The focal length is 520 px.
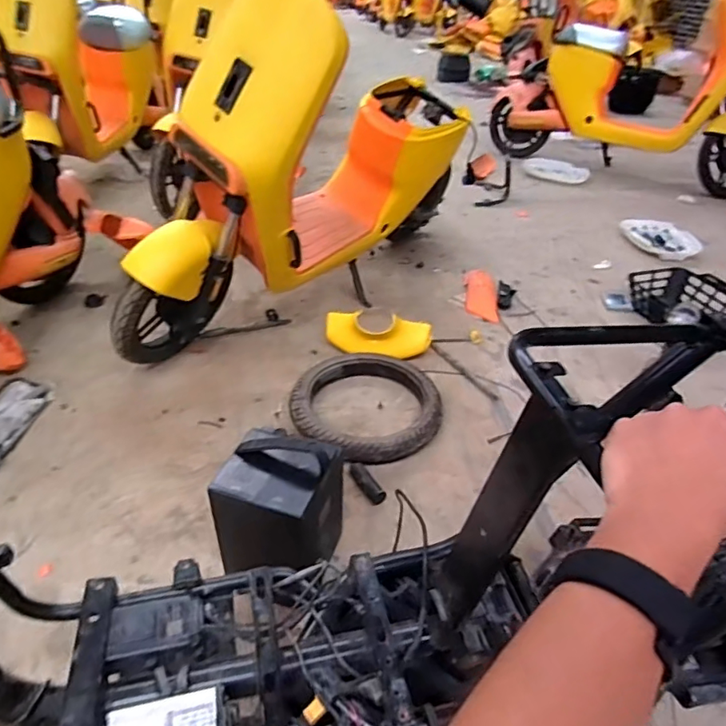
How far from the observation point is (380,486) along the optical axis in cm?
109.3

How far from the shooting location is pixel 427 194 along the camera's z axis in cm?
177.5

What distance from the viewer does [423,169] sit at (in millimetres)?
1612

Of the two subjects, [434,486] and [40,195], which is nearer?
[434,486]

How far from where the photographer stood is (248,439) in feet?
2.88

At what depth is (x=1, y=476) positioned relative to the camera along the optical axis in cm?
108.7

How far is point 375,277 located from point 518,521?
4.984 ft

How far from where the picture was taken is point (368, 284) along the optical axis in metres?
1.88

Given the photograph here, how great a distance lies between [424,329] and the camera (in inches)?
57.09

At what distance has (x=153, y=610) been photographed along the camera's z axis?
0.57 meters

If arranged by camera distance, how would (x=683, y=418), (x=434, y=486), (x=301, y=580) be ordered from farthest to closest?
(x=434, y=486)
(x=301, y=580)
(x=683, y=418)

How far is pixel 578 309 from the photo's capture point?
5.820 feet

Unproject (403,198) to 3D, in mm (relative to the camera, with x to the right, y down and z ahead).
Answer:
(128, -520, 1654)

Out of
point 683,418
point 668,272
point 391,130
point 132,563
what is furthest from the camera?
point 668,272

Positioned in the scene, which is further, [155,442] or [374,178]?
[374,178]

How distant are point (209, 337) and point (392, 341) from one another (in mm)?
537

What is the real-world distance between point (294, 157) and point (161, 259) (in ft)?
1.23

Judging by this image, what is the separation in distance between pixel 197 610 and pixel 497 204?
95.79 inches

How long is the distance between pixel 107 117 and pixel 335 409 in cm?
204.6

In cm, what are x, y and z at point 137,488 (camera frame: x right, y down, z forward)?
(-47.4, 26.3, 110.0)

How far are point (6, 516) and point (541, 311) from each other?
5.110 ft

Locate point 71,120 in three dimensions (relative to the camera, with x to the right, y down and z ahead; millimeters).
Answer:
(-1150, -957, 2060)

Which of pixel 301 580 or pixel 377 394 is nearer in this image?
pixel 301 580
